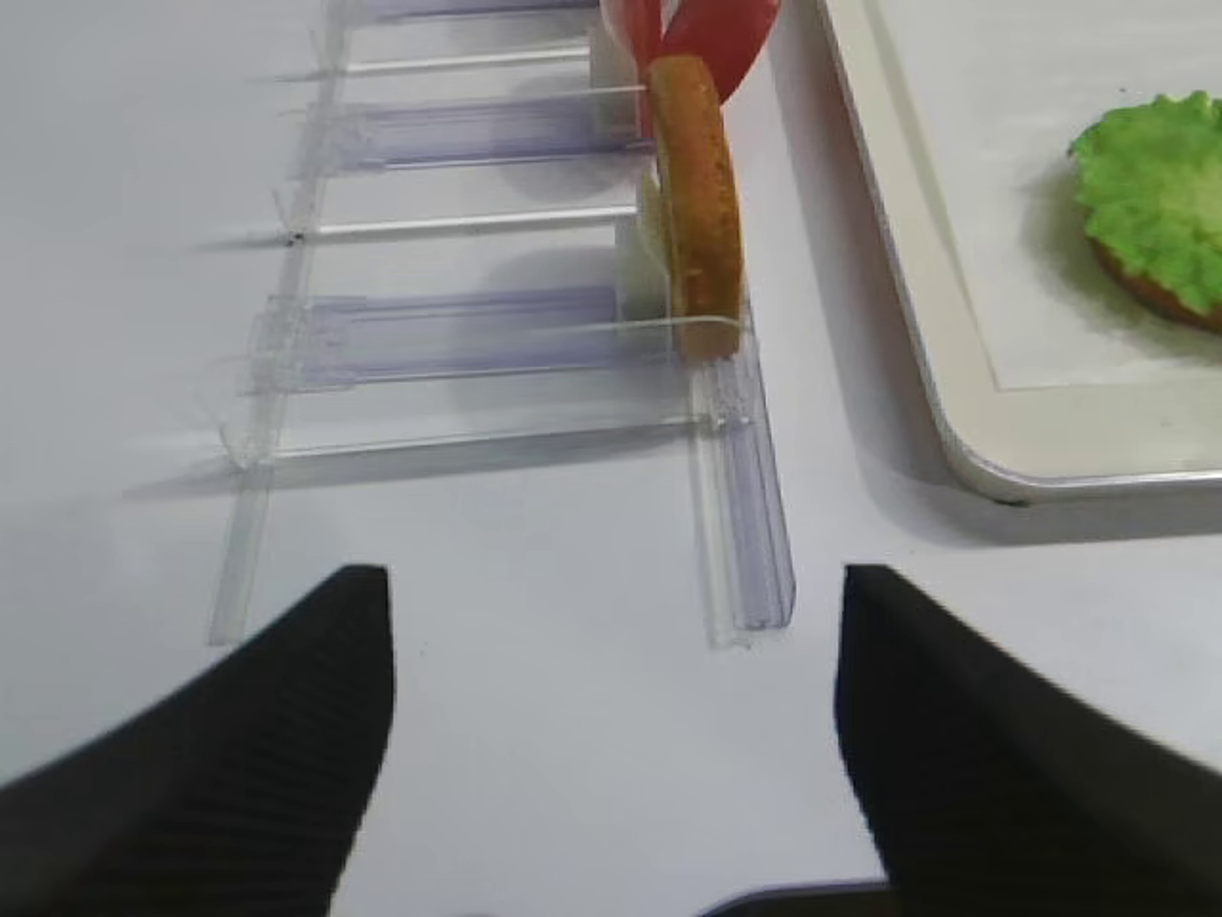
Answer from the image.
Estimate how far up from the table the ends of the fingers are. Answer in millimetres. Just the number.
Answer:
163
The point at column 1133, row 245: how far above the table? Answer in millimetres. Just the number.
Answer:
21
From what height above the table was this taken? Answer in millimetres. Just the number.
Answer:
280
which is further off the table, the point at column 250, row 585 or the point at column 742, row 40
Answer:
point at column 742, row 40
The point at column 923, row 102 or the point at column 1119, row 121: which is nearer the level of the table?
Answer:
point at column 923, row 102
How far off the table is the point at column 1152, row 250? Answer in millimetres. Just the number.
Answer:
21
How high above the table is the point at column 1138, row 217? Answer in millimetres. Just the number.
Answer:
22
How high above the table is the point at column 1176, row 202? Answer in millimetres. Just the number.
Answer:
22
